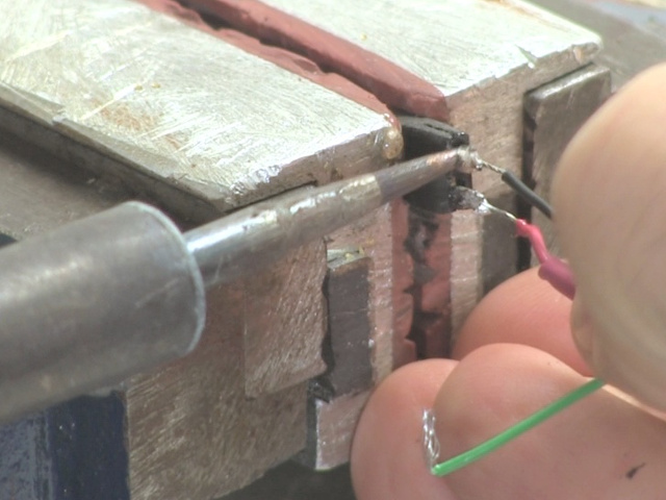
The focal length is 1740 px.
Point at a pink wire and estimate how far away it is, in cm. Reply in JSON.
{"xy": [547, 260], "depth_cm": 18.4}
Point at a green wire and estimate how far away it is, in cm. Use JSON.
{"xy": [514, 430], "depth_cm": 17.9}
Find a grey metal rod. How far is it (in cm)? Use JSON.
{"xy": [306, 217], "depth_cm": 17.2}
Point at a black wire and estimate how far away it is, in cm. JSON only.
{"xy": [527, 194], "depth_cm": 20.1}
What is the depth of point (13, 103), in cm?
20.4
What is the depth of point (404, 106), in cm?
20.7
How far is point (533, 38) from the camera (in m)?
0.219
